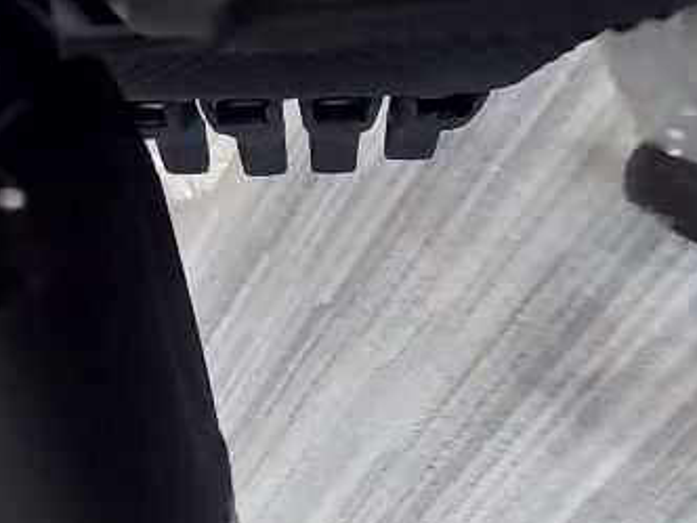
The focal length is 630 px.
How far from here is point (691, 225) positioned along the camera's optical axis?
510 mm

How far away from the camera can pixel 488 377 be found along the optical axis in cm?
59.2

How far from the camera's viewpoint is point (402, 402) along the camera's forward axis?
2.047 ft

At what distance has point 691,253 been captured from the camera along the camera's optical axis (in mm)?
530

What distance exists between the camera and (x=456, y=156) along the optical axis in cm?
59.9

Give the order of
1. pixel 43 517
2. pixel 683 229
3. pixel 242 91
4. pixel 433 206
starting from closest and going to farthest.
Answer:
1. pixel 43 517
2. pixel 242 91
3. pixel 683 229
4. pixel 433 206

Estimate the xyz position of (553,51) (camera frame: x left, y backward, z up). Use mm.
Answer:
(-23, -73, 23)

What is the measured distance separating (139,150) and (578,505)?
1.941 ft

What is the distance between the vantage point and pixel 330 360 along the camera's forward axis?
65.4 centimetres

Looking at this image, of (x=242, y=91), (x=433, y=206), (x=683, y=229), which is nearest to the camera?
(x=242, y=91)

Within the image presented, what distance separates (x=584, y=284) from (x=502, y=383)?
0.111 metres

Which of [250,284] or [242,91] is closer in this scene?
[242,91]

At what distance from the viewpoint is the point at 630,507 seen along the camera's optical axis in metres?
0.551

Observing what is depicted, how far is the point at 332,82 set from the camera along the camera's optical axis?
0.073 m

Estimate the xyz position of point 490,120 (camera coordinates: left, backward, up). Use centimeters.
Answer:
(-12.7, -58.7, 12.7)

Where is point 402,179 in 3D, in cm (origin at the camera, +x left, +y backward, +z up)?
(-5.2, -62.0, 8.0)

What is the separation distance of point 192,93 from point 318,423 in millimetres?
619

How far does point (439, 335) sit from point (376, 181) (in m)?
0.160

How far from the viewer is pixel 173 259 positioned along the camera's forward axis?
7.1cm

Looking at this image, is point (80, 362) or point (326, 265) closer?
point (80, 362)

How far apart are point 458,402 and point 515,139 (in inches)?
9.59

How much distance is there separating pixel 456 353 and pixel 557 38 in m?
0.551

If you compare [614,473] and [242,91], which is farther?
[614,473]
